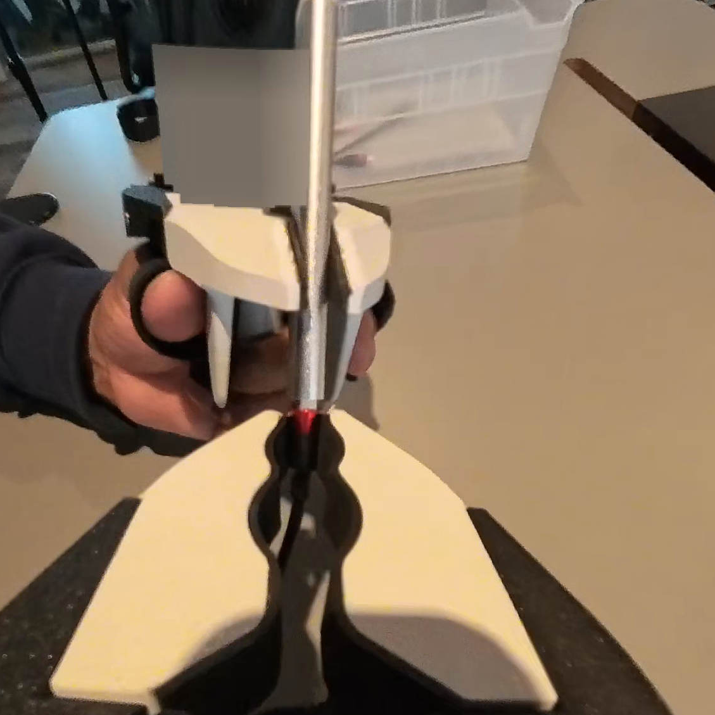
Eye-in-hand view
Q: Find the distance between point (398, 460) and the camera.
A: 10.8 cm
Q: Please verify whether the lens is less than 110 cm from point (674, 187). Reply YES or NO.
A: YES
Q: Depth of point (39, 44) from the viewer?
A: 403.9 cm
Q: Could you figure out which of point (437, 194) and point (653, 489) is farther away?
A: Point (437, 194)
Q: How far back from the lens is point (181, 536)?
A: 8.0 cm
